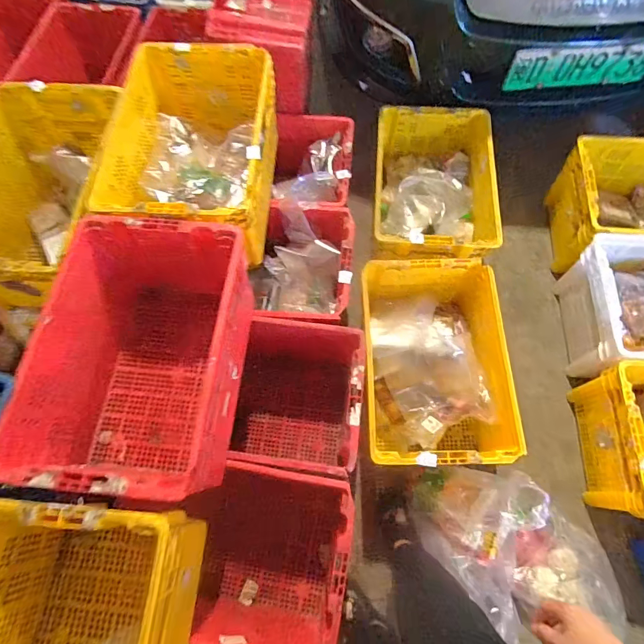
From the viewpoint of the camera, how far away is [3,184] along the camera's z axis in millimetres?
1143

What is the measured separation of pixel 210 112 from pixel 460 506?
1409 millimetres

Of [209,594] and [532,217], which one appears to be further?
[532,217]

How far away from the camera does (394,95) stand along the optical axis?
145.0 cm

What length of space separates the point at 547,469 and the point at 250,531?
98.8cm

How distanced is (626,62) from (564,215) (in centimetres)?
49.0

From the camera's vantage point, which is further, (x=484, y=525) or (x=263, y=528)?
(x=263, y=528)

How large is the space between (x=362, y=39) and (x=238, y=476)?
5.082 ft

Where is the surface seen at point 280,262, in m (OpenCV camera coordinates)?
(-0.139, -0.199, 1.315)

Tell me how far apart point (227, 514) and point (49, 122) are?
128.2cm

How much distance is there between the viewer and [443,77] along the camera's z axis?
54.55 inches

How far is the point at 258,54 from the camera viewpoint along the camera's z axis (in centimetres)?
109.6

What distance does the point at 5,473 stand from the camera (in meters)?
0.743

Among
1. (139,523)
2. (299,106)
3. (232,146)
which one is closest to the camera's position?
(139,523)

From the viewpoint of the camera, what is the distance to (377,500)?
4.052 feet

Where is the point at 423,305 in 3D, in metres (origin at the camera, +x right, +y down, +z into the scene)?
(0.327, -0.054, 1.268)

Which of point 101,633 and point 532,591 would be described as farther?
point 532,591

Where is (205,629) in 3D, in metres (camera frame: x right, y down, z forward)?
(-0.297, 0.784, 1.010)

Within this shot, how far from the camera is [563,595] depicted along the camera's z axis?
1064mm

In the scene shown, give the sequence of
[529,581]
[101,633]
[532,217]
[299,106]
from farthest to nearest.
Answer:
[532,217] > [299,106] > [529,581] > [101,633]

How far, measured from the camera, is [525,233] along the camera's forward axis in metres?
1.568

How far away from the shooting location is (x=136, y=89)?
116.1cm

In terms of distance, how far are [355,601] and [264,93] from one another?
56.56 inches
